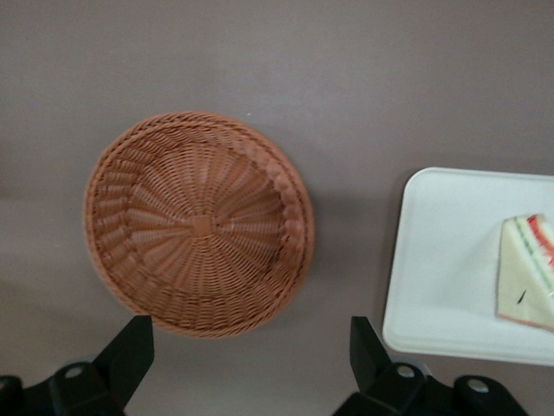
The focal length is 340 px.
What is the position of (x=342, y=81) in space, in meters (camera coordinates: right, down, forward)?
(0.079, -0.164, 0.419)

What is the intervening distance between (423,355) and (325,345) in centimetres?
14.5

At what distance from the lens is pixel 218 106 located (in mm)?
434

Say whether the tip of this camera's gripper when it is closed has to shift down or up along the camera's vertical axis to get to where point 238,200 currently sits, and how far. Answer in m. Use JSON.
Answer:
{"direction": "up", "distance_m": 0.068}

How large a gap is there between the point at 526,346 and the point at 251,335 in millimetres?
399

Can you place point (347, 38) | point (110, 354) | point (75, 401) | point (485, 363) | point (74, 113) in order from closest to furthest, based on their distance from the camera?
point (75, 401), point (110, 354), point (347, 38), point (74, 113), point (485, 363)

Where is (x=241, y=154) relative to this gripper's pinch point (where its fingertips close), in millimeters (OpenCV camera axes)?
(-37, -127, 269)

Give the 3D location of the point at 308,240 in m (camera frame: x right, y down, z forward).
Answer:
(0.035, 0.034, 0.406)

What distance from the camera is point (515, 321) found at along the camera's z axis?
1.553ft

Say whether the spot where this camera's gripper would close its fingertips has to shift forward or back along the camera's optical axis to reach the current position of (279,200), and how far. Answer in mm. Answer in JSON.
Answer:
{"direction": "forward", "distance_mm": 279}

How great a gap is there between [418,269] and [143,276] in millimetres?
385

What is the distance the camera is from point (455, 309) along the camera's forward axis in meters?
0.475

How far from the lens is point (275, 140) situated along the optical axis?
43.9cm

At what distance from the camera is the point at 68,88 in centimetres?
44.1

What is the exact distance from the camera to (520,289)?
456 millimetres

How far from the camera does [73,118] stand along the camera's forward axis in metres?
0.449

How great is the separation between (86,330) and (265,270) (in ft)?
1.004

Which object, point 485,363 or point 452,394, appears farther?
point 485,363

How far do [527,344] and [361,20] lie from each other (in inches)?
19.68

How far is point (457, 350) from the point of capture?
1.596 ft

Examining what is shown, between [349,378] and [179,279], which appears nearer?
[179,279]

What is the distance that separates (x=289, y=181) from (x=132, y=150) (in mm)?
196

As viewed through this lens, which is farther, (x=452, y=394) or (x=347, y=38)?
(x=347, y=38)

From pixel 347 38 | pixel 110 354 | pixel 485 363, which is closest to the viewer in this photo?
pixel 110 354

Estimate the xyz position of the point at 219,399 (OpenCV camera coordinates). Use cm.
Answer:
(-9.6, 30.0, 53.4)

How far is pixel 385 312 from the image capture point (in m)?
0.478

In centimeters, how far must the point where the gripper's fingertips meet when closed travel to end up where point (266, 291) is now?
29.8
